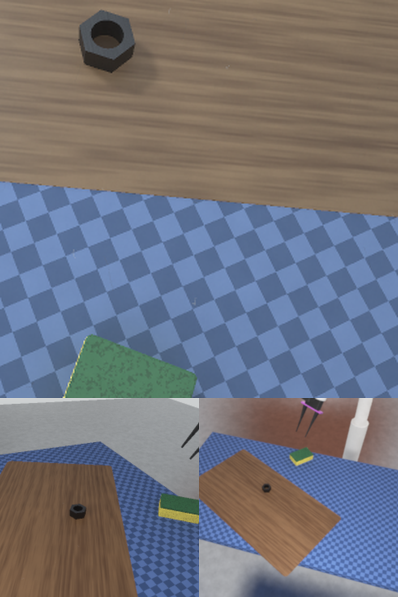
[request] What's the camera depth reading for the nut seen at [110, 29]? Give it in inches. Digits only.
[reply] 13.8
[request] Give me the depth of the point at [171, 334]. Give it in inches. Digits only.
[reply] 12.3
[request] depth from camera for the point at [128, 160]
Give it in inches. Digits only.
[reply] 13.2
